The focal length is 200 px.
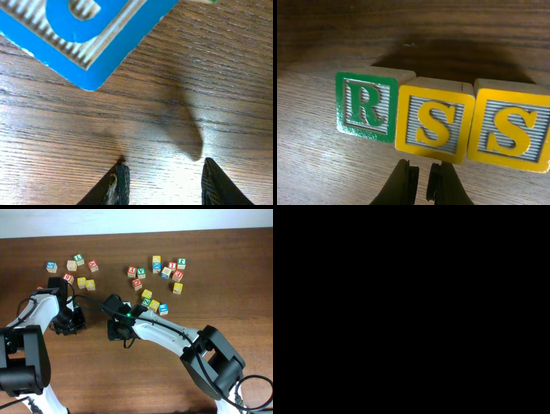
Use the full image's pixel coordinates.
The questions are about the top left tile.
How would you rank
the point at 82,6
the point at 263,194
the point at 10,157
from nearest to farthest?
the point at 82,6, the point at 10,157, the point at 263,194

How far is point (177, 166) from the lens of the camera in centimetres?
10.0

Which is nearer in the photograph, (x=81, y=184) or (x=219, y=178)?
(x=219, y=178)

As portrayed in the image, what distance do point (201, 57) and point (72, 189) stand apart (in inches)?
3.53

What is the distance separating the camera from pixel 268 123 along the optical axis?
90 mm

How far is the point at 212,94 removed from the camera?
80 mm

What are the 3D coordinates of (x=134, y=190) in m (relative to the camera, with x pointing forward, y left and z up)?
(0.107, 0.001, -0.048)

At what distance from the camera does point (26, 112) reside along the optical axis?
0.080 m

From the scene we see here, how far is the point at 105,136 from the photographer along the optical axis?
3.46 inches

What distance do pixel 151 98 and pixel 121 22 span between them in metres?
0.046

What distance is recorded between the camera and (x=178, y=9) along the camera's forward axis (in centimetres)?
6.4

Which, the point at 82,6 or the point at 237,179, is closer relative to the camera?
the point at 82,6

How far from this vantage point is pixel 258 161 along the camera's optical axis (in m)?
0.103

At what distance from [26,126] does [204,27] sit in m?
0.078

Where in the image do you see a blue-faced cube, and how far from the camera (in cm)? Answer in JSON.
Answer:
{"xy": [79, 31], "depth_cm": 3.7}

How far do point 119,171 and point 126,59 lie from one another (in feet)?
0.148

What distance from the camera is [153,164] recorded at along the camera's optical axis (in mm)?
98

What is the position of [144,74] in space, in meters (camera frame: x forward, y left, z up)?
(0.075, -0.003, 0.011)
